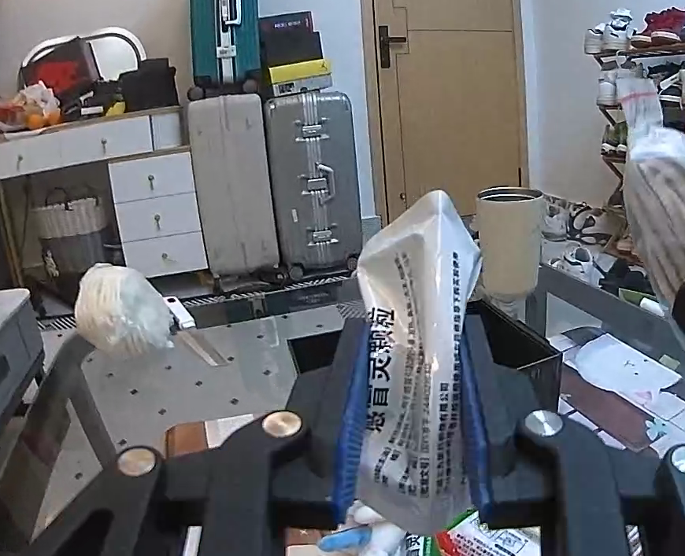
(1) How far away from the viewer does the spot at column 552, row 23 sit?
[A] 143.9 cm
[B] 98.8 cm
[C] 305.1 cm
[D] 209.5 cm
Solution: [D]
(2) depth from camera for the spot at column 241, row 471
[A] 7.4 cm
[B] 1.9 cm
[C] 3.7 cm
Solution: [A]
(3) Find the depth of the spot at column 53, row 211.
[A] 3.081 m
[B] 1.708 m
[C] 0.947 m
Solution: [B]
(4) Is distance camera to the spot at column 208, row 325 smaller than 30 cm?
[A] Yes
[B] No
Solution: [B]
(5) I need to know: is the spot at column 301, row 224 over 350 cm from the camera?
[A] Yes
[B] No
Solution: [B]
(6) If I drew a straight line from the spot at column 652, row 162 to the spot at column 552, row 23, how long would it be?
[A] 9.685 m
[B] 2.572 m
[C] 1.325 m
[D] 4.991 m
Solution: [B]
